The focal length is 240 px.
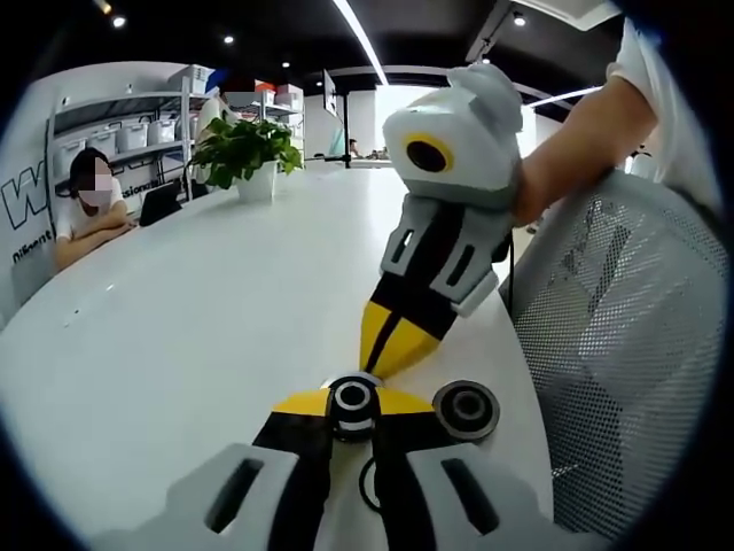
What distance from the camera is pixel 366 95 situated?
441.7cm

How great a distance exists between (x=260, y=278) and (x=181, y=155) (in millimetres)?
3056

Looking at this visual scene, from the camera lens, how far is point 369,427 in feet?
0.366

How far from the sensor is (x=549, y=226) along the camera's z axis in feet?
0.662

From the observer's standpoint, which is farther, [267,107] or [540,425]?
[267,107]

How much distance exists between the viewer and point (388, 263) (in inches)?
6.48

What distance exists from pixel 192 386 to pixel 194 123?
2873 millimetres

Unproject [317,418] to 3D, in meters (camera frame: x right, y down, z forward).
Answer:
(-0.017, 0.052, 0.080)

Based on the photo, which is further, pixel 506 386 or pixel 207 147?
pixel 207 147

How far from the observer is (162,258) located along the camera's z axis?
34.4 centimetres

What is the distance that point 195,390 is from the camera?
0.134m

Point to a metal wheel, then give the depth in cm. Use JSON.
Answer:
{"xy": [352, 398], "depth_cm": 12.5}

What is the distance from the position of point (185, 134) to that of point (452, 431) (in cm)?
276.7

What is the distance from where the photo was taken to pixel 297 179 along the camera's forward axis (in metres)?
1.189

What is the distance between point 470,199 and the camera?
13.0cm

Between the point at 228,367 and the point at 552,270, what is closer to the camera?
the point at 228,367

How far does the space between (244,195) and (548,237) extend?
81.4 cm

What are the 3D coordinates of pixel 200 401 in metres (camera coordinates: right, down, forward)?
(-0.114, 0.086, 0.127)
